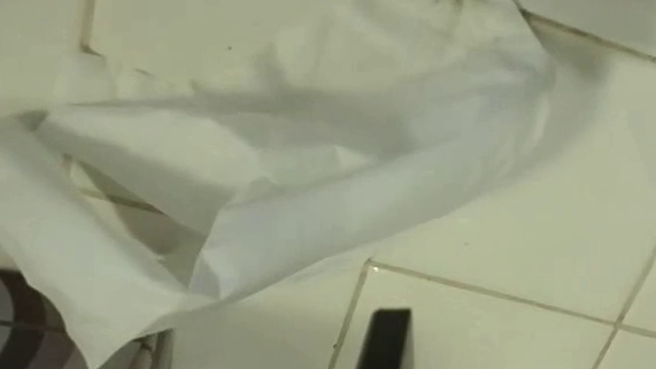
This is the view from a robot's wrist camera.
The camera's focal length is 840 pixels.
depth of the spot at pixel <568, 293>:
33.2 cm.
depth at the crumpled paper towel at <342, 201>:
29.9 cm.
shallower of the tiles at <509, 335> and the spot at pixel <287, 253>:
The spot at pixel <287, 253>.
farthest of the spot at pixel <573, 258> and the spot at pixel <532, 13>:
The spot at pixel <573, 258>.
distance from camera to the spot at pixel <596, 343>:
34.4 cm.
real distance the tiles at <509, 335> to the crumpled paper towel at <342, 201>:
10.0 cm.
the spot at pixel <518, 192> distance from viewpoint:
31.2 cm.
